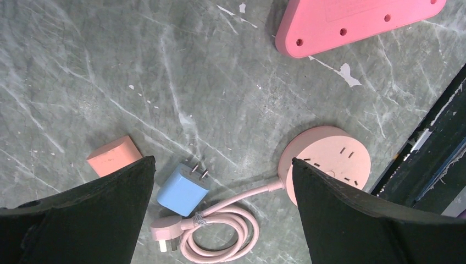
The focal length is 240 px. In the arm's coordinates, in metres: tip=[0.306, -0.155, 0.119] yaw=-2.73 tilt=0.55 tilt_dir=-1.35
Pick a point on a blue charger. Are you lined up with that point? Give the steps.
Blue charger: pixel (185, 189)
Spot straight below the gripper: (215, 115)
Offset right in the image ≈ -0.033 m
Offset up in the image ≈ -0.074 m
Image right, in the arm's axes = (cos(yaw), sin(yaw)) = (cos(-2.73), sin(-2.73)) = (-0.916, -0.400)
Image up, in the arm's axes = (-sin(yaw), cos(yaw)) = (0.400, -0.916)
Move = offset right × image right + offset up × image up = -0.033 × (-0.916, -0.400) + (-0.074) × (0.400, -0.916) = (0.001, 0.081) m
Goal = tip + move = (0.306, -0.155) + (0.001, 0.081) = (0.307, -0.074) m
Distance to move = √(0.001² + 0.081²) = 0.081 m
Lined up (within 0.02 m)? 0.081 ≥ 0.02, so no
